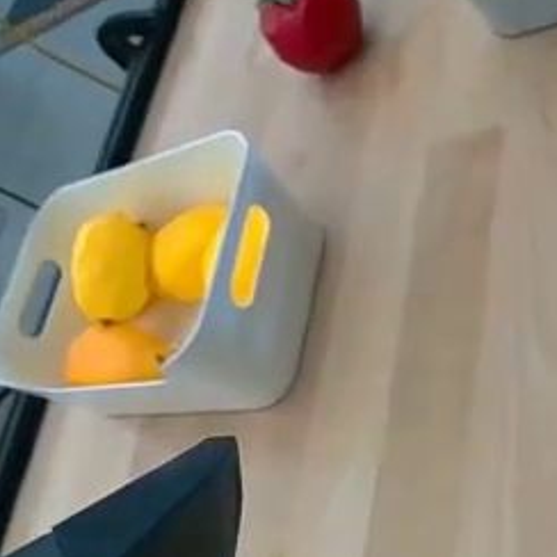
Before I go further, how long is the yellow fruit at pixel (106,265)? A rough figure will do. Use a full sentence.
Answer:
At its longest, the yellow fruit at pixel (106,265) measures roughly 0.06 m.
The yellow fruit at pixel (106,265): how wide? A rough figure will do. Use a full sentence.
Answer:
The estimated width of the yellow fruit at pixel (106,265) is 0.04 m.
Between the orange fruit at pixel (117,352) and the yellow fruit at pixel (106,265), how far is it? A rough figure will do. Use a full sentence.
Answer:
The yellow fruit at pixel (106,265) and the orange fruit at pixel (117,352) sit about 0.05 m from each other.
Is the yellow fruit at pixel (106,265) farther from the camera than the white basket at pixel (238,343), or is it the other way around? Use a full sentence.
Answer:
Depth comparison of the yellow fruit at pixel (106,265) and the white basket at pixel (238,343): the farther is the yellow fruit.
